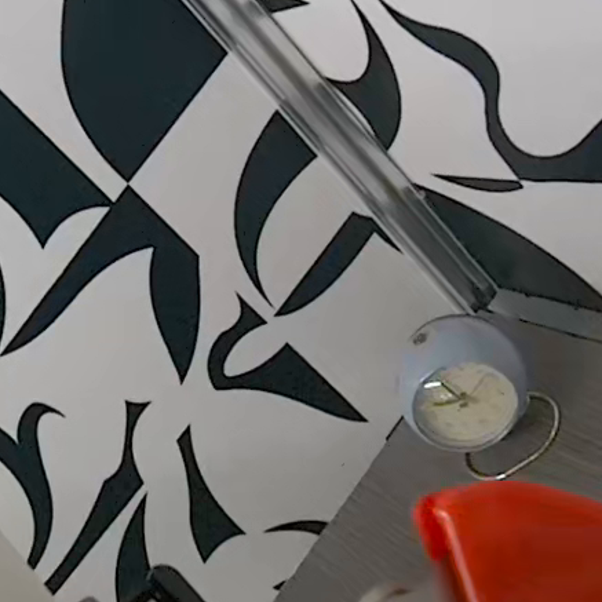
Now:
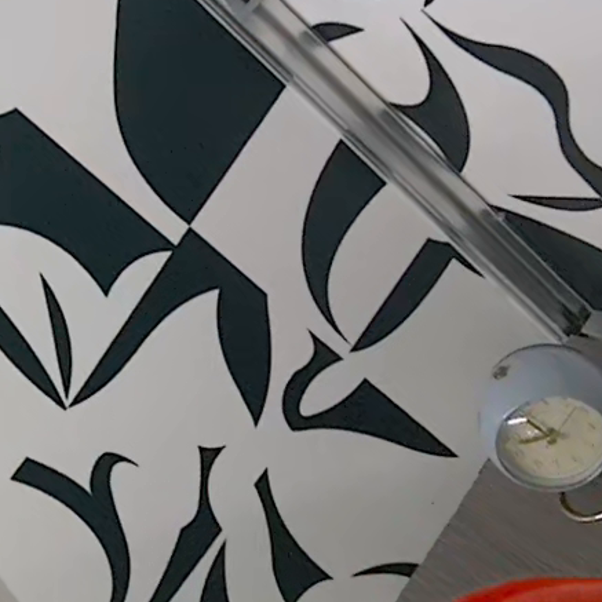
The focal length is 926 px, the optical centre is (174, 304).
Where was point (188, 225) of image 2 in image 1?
[126, 182]
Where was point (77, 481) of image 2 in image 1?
[4, 429]
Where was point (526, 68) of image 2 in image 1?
[463, 50]
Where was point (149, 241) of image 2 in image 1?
[87, 196]
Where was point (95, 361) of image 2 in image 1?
[29, 311]
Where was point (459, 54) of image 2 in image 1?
[400, 33]
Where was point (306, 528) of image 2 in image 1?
[223, 484]
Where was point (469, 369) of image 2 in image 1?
[385, 337]
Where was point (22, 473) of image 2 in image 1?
out of view
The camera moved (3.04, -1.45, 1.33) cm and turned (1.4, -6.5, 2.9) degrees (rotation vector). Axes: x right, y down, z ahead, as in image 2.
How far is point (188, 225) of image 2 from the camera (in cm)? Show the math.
Same point in image 1: (126, 182)
Lens distortion: small, but non-square pixels can throw off triangulation
Depth ≈ 72.1 cm
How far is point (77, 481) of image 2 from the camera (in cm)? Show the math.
Same point in image 1: (4, 429)
Lens distortion: small, but non-square pixels can throw off triangulation
Depth ≈ 72.4 cm
